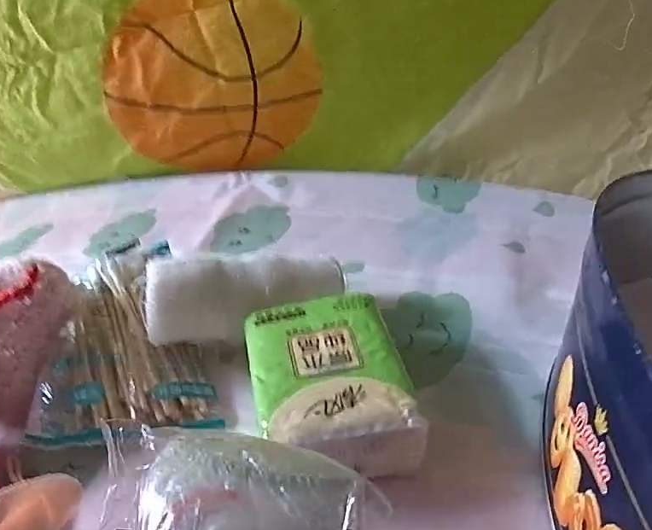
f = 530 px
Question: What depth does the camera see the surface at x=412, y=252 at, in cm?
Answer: It's roughly 27.4 cm from the lens.

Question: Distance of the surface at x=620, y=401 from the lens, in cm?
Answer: Estimated at 10.4 cm.

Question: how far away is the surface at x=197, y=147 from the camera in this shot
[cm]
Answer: About 35.8 cm from the camera.

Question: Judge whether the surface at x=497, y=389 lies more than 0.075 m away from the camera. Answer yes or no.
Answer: yes

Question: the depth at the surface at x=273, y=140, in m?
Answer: That's 0.351 m.

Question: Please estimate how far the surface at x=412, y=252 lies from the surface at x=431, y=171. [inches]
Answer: ~3.9 in

